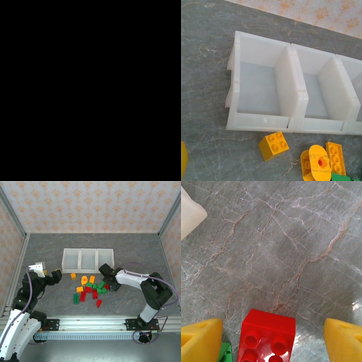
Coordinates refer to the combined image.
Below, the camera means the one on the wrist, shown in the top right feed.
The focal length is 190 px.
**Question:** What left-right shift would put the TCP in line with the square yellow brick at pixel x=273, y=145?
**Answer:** Left by 6 millimeters

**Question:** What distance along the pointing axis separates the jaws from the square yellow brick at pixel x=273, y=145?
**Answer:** 153 millimeters

